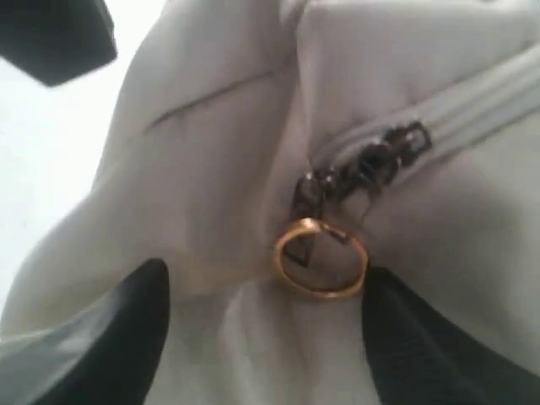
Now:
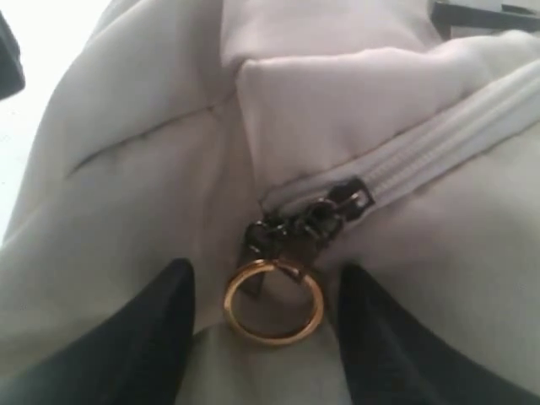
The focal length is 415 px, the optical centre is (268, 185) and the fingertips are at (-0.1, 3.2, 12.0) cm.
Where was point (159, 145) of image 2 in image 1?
[220, 111]
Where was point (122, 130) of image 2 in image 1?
[190, 93]
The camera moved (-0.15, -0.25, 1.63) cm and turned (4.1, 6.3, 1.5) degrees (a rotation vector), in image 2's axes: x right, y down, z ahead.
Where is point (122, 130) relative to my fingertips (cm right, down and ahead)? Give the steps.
Same point in image 1: (190, 93)
Lens distortion: small, but the point shifts too little to triangulate reliably
Estimated depth ≈ 11.9 cm
Right of the camera = (x - centre x) · depth / focal length = (122 - 268) · 11.9 / 415 = -4.2 cm
Down from the camera = (y - centre y) · depth / focal length = (130 - 185) · 11.9 / 415 = -1.6 cm
From the fingertips = (right, down, depth) - fingertips = (-4.2, -1.6, 11.9) - (-0.1, 3.2, 12.0) = (-4.1, -4.8, -0.1) cm
If I closed now, would that point be between the fingertips? no
